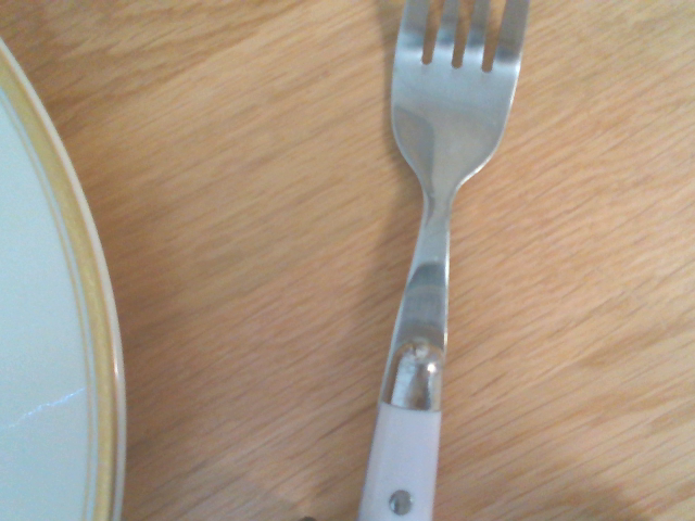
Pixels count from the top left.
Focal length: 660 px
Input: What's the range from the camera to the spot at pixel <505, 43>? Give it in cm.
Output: That's 14.5 centimeters.
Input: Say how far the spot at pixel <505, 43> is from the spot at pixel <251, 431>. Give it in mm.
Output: They're about 103 millimeters apart.
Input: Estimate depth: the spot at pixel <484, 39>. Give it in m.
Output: It's roughly 0.147 meters from the lens.
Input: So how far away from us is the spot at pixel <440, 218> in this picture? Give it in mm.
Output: I'd estimate 144 millimeters.
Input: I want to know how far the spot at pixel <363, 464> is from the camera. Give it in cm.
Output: The depth is 14.8 centimeters.
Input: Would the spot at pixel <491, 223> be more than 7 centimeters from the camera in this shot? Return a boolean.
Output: True
